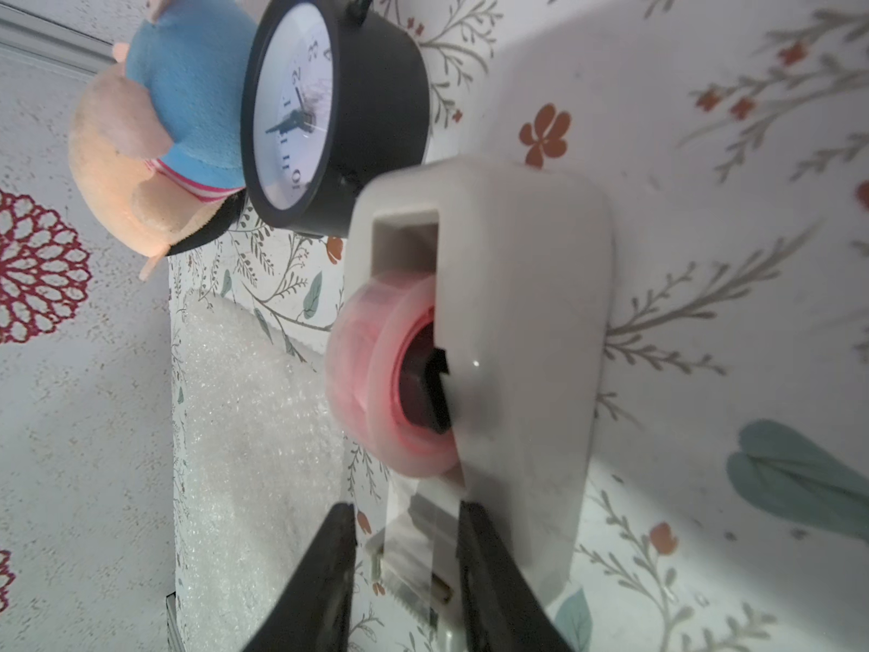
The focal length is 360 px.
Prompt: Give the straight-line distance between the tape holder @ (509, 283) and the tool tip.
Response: 0.065m

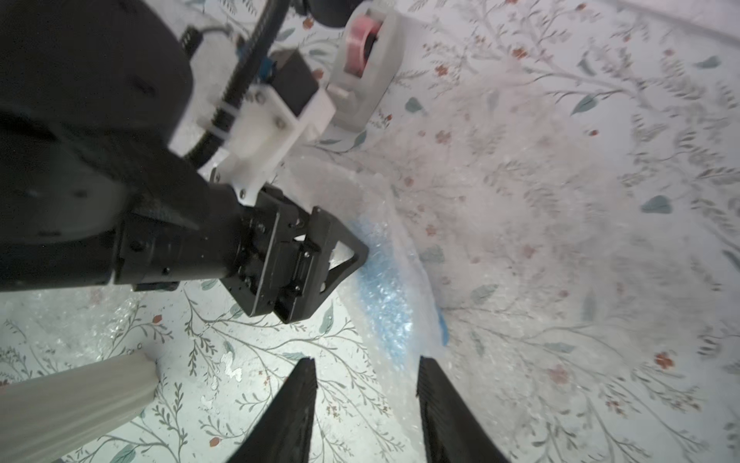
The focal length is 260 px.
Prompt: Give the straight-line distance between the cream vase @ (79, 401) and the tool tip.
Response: 0.270m

